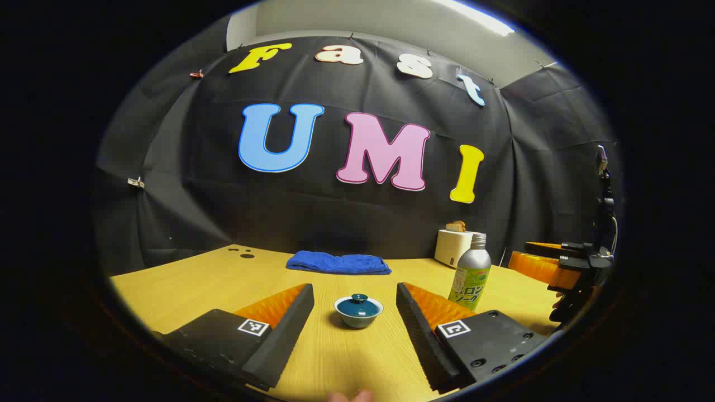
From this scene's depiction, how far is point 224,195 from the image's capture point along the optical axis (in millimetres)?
581

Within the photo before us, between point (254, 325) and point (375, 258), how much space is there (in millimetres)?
653

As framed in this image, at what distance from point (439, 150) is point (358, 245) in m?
0.615

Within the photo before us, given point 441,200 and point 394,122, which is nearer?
point 394,122

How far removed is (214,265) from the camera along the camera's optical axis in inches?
14.47

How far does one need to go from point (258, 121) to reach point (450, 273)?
98.7 centimetres

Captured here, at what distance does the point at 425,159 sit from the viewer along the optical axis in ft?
2.474

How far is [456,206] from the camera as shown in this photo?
31.05 inches

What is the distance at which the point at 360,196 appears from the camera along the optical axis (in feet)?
2.339

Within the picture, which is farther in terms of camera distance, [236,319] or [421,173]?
[421,173]

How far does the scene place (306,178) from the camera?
2.174 feet

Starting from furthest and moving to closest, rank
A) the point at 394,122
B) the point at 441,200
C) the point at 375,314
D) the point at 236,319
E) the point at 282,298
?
the point at 441,200 > the point at 394,122 > the point at 375,314 > the point at 282,298 > the point at 236,319

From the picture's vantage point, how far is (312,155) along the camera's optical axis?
0.654m

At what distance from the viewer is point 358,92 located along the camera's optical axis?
0.664 meters

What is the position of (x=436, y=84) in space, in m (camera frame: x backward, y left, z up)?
(-0.715, -0.416, 0.760)

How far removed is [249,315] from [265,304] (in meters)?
0.021

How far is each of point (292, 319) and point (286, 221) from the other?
0.638 m

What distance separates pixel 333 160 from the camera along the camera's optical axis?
0.673 metres

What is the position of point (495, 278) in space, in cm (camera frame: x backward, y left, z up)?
(-43.7, -45.7, -28.7)

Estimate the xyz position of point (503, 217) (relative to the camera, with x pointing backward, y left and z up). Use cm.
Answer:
(-81.1, -82.6, -8.3)

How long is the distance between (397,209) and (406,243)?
7.31 inches

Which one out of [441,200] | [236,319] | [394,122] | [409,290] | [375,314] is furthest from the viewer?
[441,200]

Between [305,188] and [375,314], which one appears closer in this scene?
[375,314]
